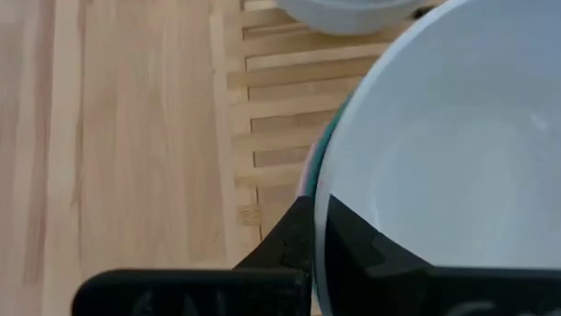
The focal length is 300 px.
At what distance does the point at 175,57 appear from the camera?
43.0 cm

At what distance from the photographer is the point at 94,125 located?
1.362 feet

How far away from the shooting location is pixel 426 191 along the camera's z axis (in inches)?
5.08

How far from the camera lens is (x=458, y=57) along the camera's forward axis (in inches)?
4.40

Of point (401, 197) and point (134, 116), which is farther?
point (134, 116)

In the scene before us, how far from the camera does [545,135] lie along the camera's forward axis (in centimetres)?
12.7

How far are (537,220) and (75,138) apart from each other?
0.491 meters

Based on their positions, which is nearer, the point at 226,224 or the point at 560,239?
the point at 560,239

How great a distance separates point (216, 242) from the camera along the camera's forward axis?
37.7 cm

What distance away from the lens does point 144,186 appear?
39.5 cm

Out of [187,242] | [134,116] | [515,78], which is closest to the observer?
[515,78]

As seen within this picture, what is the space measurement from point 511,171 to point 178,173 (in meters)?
0.357

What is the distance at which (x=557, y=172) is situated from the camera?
0.418ft

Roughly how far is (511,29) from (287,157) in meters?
0.148

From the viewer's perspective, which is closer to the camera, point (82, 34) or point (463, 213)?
point (463, 213)

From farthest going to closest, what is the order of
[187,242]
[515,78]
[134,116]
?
[134,116]
[187,242]
[515,78]

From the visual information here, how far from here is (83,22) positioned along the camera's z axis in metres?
0.449

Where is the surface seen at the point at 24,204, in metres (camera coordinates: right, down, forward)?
(-0.343, 0.062, 0.398)

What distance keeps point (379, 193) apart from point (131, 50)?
1.443ft

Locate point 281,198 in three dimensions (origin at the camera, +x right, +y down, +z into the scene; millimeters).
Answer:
(1, 30, 219)

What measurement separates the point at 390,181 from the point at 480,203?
4.4 cm

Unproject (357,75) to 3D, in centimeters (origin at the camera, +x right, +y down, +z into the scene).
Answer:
(6.0, -6.5, 23.4)

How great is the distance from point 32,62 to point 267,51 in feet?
1.347
